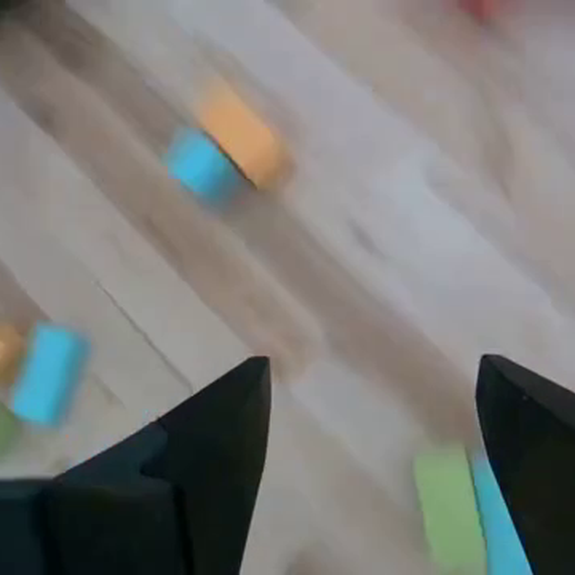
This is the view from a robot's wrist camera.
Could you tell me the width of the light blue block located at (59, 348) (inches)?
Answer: Approximately 1.4 inches
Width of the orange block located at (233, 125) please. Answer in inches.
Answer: Approximately 1.1 inches
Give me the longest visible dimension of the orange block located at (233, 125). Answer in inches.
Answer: Approximately 2.5 inches
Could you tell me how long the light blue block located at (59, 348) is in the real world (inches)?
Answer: Approximately 2.6 inches
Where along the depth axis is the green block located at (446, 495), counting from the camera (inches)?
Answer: Approximately 10.9 inches
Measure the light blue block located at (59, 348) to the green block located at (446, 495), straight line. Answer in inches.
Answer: Approximately 10.1 inches
